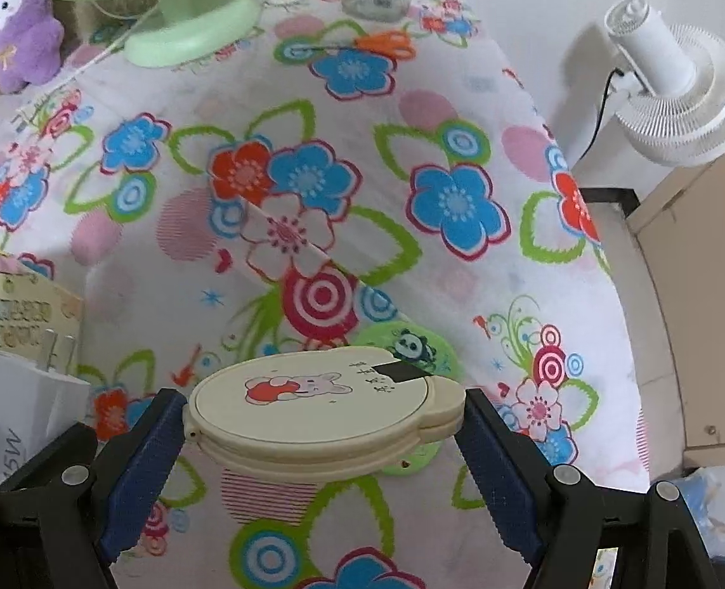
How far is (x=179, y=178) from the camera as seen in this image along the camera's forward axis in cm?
28.1

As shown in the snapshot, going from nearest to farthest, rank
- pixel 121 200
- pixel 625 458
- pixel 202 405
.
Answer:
pixel 202 405 < pixel 625 458 < pixel 121 200

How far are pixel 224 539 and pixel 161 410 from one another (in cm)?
16.1

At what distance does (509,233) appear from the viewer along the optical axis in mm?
279

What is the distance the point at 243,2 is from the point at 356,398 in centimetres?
46.7

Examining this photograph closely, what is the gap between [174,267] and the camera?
254mm

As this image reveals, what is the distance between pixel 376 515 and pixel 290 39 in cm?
43.8

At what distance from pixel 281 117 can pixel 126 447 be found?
30.0 cm

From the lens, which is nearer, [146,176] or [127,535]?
[127,535]

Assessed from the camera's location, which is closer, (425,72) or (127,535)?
(127,535)

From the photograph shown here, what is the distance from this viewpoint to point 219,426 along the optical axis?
0.09 m

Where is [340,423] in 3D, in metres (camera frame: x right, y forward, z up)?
(-0.005, 0.091, -0.031)

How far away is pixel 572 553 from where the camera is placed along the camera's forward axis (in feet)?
0.17

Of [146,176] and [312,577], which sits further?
[146,176]

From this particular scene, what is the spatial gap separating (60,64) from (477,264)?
562 mm

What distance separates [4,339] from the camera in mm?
145

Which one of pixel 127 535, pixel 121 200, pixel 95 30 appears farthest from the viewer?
pixel 95 30

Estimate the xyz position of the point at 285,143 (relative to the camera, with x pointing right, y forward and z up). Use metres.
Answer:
(-0.061, 0.296, 0.123)

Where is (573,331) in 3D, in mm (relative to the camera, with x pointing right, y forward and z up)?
(155, 255, -27)

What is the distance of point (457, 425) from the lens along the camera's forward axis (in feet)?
0.33

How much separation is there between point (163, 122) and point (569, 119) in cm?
84.9

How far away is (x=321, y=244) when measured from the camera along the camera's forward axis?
10.48 inches

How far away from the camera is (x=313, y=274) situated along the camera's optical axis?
0.847ft
